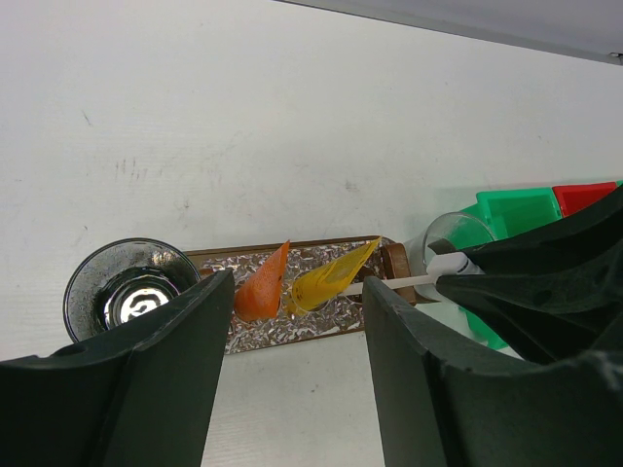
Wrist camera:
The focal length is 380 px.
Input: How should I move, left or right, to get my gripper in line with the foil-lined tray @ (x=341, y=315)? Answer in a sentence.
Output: With respect to the fingers, the foil-lined tray is located on the right.
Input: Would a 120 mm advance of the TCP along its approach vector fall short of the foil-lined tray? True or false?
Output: False
